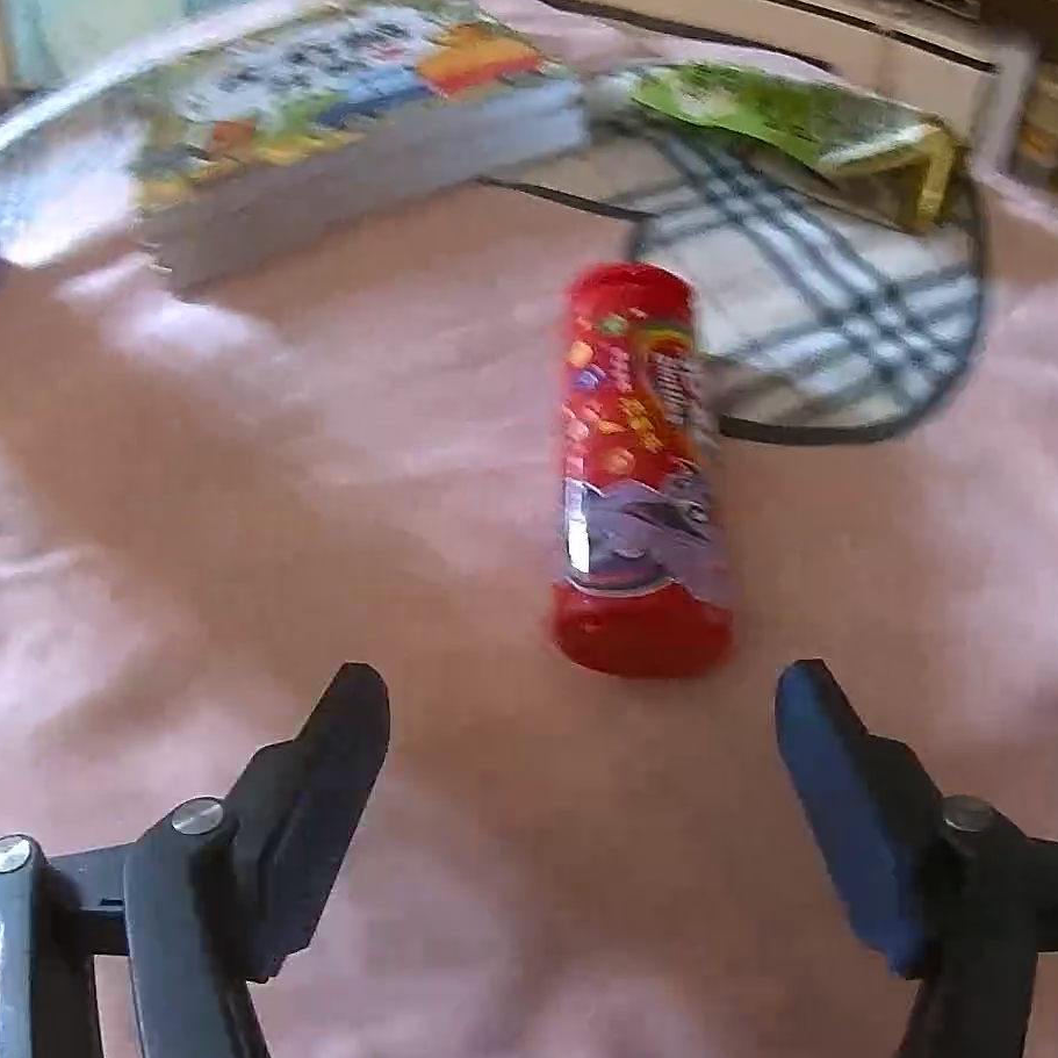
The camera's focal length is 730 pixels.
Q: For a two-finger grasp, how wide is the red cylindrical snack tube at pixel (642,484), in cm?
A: ~2.7 cm
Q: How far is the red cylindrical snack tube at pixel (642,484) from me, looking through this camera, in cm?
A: ~12.9 cm
